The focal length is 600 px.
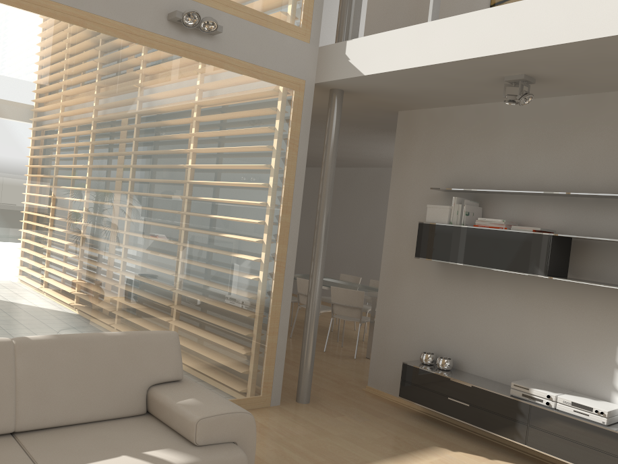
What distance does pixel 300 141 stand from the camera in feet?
16.1

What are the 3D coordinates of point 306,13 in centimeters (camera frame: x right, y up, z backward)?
(-2, 176, -485)

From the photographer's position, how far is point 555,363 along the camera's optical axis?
14.2 ft

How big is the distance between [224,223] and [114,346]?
1545mm

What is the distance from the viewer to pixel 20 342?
2.91 m

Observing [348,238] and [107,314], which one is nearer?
[107,314]

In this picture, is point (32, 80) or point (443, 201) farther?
point (443, 201)

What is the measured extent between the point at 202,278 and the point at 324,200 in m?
1.28

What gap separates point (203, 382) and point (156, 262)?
1017 millimetres

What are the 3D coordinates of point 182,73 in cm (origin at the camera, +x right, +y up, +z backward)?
(-88, 110, -421)

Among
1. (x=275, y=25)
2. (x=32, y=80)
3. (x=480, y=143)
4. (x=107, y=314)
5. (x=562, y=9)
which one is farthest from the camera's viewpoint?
(x=480, y=143)

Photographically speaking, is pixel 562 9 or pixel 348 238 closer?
pixel 562 9

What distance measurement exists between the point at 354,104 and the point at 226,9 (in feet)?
5.45

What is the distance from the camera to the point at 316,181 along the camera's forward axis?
40.8 feet

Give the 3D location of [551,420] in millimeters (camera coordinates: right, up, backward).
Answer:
(1656, -1285, -4022)

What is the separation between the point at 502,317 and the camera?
4701 mm

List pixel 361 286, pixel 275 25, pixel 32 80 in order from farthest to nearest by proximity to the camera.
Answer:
pixel 361 286 → pixel 275 25 → pixel 32 80

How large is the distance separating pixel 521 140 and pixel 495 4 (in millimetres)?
1207

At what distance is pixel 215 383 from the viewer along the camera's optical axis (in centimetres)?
459

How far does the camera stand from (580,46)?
3341 mm

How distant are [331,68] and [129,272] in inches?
88.2

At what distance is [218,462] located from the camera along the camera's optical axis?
9.16ft

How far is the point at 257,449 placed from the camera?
4005 millimetres
